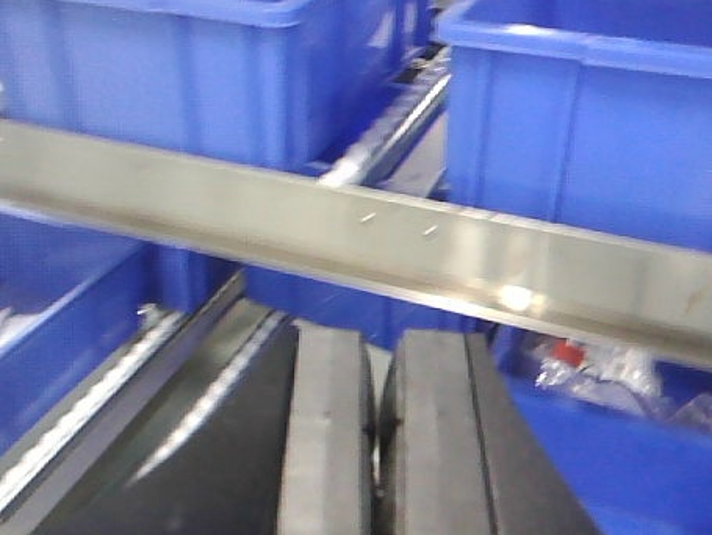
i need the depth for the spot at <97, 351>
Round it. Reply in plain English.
Relative to the camera, the spot at <97, 351> sits at a depth of 107 cm.
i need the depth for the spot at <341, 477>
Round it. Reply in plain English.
The camera is separated from the spot at <341, 477> by 9 cm.
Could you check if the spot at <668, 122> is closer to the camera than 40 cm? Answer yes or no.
no
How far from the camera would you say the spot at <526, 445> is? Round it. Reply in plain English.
The range from the camera to the spot at <526, 445> is 9 cm.
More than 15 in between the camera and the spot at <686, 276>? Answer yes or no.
yes
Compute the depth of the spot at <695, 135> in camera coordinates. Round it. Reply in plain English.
The spot at <695, 135> sits 56 cm from the camera.
